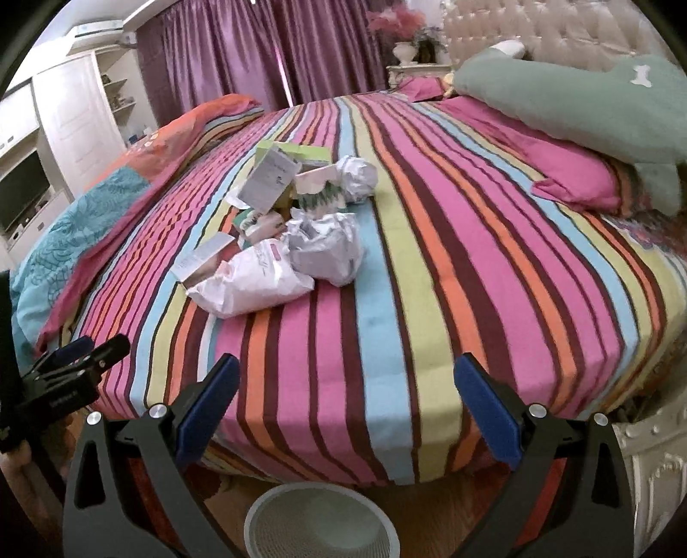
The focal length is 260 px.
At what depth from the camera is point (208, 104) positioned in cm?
84.3

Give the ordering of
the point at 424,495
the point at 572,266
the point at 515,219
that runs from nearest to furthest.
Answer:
the point at 572,266, the point at 515,219, the point at 424,495

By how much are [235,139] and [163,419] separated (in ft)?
3.60

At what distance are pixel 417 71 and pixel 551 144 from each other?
149.0cm

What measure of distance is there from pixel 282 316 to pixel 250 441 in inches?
4.66

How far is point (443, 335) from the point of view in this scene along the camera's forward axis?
19.1 cm

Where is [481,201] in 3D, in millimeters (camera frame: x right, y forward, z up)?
(170, 298, 103)

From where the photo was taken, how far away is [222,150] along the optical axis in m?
0.78

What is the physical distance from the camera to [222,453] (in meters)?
0.23

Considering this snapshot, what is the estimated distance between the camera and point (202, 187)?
53.8cm

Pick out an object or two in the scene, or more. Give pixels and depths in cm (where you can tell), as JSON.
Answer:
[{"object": "white bag", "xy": [253, 285], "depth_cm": 21.8}, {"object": "white mesh wastebasket", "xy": [320, 521]}]

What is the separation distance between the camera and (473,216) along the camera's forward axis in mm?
280

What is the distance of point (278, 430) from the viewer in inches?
7.01

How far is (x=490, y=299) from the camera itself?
0.661 feet

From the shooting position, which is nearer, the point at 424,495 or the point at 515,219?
the point at 515,219

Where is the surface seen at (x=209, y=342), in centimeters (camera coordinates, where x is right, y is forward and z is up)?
(-13.6, 22.6, -5.9)

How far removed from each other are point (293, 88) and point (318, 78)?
11.51 inches

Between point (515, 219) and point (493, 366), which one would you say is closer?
point (493, 366)
